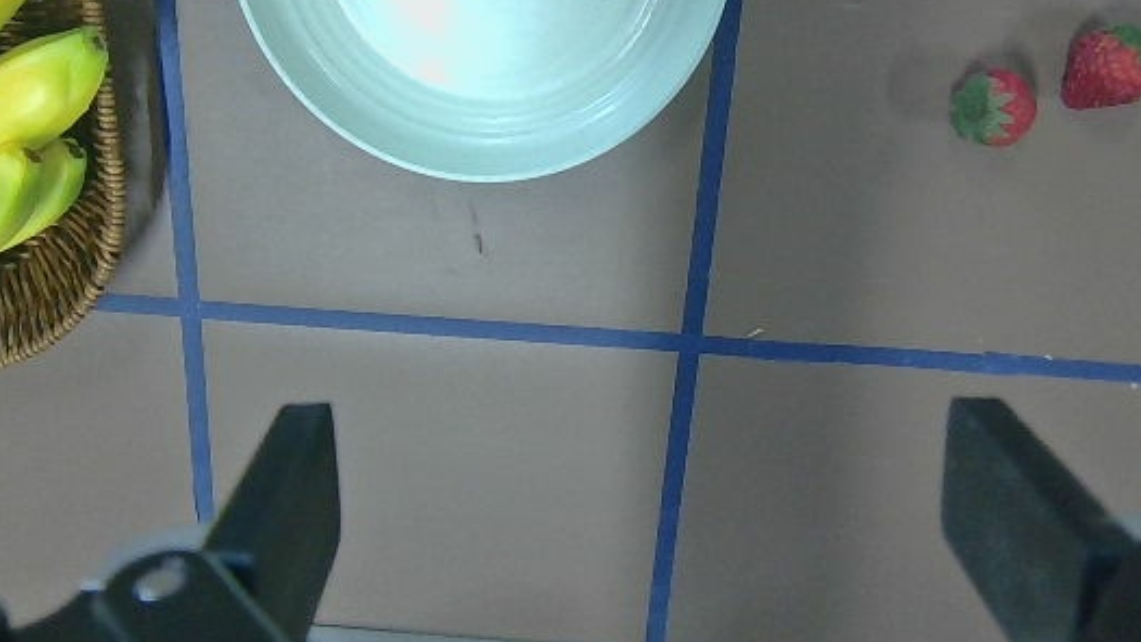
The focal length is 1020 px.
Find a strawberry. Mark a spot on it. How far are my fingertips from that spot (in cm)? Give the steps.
Where the fingertips would meet: at (639, 421), depth ≈ 15.9 cm
Strawberry: at (1116, 59), depth ≈ 39.4 cm
Ahead = object depth - fingertip depth = 39.4 - 15.9 = 23.5 cm
Right of the fingertips ≈ 20.2 cm
Down from the fingertips ≈ -8.3 cm
Distance = √(ahead² + right² + down²) = √(23.5² + 20.2² + (-8.3)²) = 32.1 cm
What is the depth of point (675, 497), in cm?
50.6
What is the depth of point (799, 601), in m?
0.526
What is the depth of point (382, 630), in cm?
54.5
